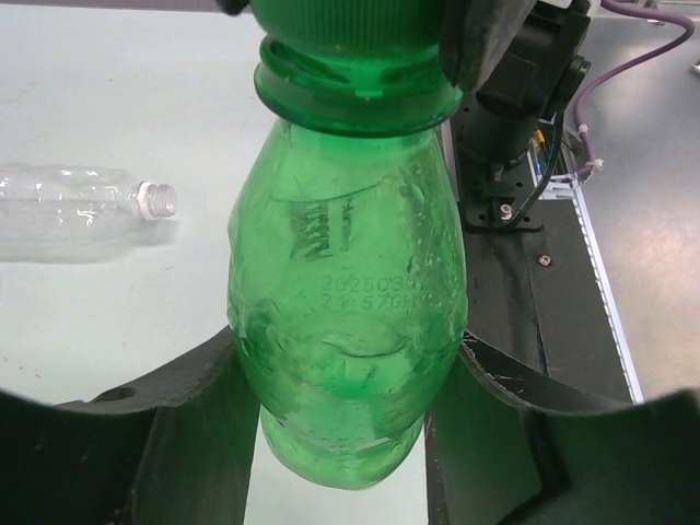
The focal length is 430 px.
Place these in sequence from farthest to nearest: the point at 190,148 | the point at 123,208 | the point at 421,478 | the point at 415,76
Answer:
the point at 190,148 → the point at 123,208 → the point at 421,478 → the point at 415,76

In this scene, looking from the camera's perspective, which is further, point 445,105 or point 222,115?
point 222,115

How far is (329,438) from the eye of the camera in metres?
0.111

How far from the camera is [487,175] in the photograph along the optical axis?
40.2cm

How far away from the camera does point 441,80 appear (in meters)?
0.069

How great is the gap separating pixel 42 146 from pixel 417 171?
19.04 inches

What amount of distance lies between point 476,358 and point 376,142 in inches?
2.12

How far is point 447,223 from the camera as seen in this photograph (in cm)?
8.9

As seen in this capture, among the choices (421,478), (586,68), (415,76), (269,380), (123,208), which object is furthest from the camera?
(123,208)

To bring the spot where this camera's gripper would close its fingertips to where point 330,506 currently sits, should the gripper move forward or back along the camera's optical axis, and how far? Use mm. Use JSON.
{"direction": "forward", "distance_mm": 123}

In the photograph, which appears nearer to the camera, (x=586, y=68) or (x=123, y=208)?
(x=586, y=68)

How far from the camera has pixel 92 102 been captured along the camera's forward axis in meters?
0.458

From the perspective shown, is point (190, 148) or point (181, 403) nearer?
point (181, 403)

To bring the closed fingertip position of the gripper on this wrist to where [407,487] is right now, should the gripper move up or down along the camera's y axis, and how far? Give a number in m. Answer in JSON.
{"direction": "down", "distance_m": 0.128}

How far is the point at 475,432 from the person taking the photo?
0.088 metres

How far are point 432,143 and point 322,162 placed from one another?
0.072 ft

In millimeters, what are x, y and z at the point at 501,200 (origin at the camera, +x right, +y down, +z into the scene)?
(134, -59, 388)

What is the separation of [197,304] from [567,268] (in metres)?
0.308

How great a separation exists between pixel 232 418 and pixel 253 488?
21.3cm

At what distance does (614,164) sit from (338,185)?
0.444 m

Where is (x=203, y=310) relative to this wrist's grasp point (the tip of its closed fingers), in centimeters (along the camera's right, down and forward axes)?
(-11.7, 1.8, 18.9)

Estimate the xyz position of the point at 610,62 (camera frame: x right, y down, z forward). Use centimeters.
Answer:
(30.9, -24.4, 50.8)

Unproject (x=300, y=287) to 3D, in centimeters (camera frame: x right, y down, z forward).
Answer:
(-1.0, 0.4, 8.4)

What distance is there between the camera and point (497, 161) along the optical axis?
1.309ft

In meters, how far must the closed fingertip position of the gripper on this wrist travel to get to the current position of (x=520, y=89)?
0.256

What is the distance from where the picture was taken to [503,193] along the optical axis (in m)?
0.391

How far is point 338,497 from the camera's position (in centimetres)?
27.5
